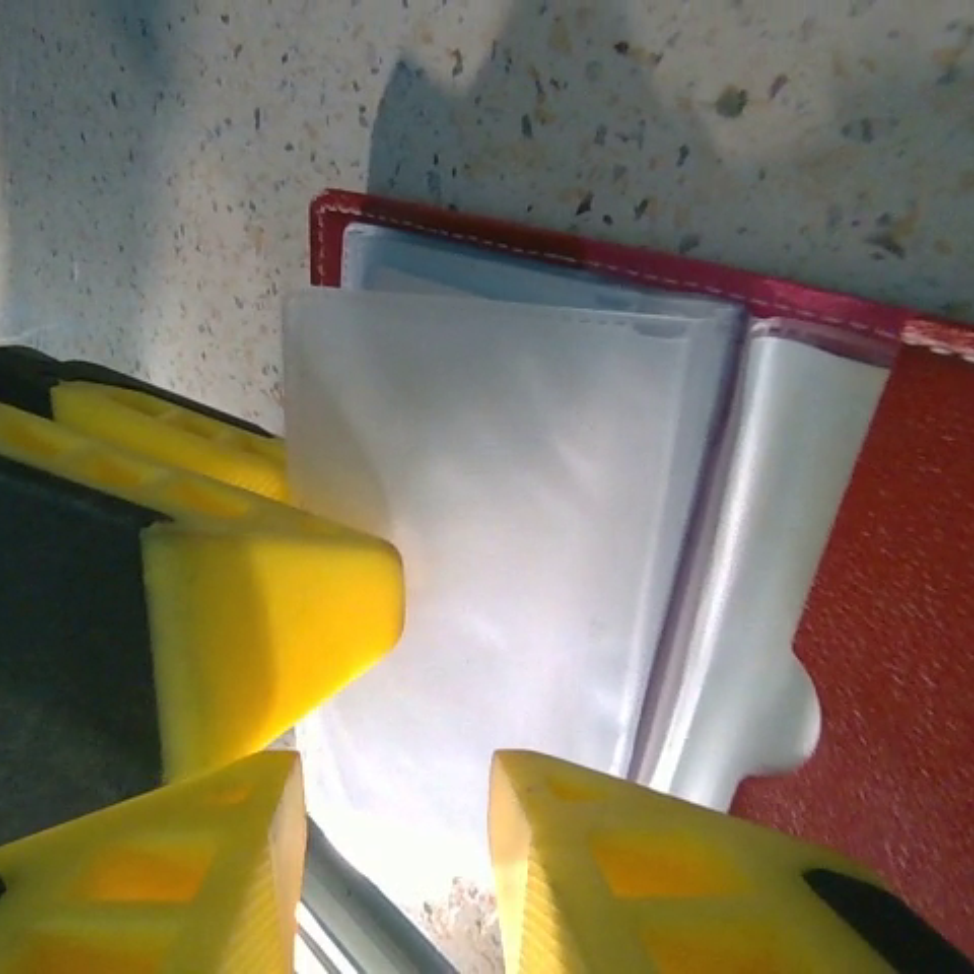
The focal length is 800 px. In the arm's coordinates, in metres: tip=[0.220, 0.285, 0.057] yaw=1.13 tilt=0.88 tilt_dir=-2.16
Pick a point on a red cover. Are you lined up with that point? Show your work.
Red cover: at (916, 628)
Where the gripper would land if lowered vertically: (596, 673)
Offset right in the image ≈ 0.036 m
Offset up in the image ≈ 0.022 m
Image right, in the arm's axes = (cos(yaw), sin(yaw)) = (cos(1.13), sin(1.13)) = (0.427, 0.904)
Image up, in the arm's axes = (-sin(yaw), cos(yaw)) = (-0.904, 0.427)
Move = offset right × image right + offset up × image up = 0.036 × (0.427, 0.904) + 0.022 × (-0.904, 0.427) = (-0.005, 0.042) m
Goal = tip + move = (0.220, 0.285) + (-0.005, 0.042) = (0.215, 0.327) m
Distance to move = √((-0.005)² + 0.042²) = 0.042 m
Lined up (within 0.02 m)? 0.042 ≥ 0.02, so no
